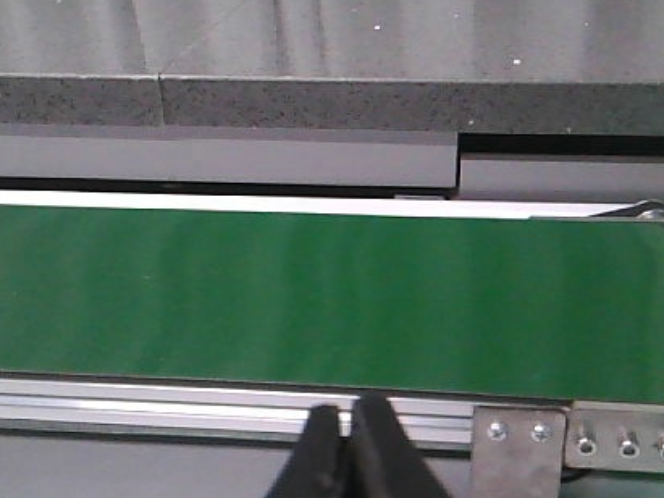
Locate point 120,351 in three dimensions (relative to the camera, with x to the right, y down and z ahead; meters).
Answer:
(-0.085, 0.041, 0.323)

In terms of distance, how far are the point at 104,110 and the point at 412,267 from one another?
1.060 feet

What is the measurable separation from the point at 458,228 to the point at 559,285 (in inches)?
2.69

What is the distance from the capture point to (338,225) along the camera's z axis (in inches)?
16.22

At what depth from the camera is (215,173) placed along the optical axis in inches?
24.21

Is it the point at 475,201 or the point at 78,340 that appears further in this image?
the point at 475,201

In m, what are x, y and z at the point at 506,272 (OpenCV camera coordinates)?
(0.081, 0.011, 0.364)

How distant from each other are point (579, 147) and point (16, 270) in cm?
38.8

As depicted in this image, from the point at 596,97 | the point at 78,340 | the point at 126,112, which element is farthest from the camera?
the point at 126,112

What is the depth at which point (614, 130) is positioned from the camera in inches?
21.41

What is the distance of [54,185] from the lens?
642 millimetres

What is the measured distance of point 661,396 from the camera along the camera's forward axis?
28.1 cm

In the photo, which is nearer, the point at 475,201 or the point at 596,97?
the point at 596,97

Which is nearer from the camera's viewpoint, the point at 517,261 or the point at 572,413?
the point at 572,413

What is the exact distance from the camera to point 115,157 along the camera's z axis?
0.621 m

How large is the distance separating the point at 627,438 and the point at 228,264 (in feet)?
0.642

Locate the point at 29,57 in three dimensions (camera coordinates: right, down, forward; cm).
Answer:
(-24.0, -15.3, 64.1)

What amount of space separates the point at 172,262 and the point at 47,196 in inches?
11.41

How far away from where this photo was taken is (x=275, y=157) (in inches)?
23.64

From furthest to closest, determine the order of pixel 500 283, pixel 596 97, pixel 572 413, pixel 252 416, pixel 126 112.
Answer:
pixel 126 112
pixel 596 97
pixel 500 283
pixel 252 416
pixel 572 413

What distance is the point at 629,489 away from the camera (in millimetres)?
332

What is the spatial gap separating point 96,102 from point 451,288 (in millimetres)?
352

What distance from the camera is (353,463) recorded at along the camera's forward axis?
0.309ft
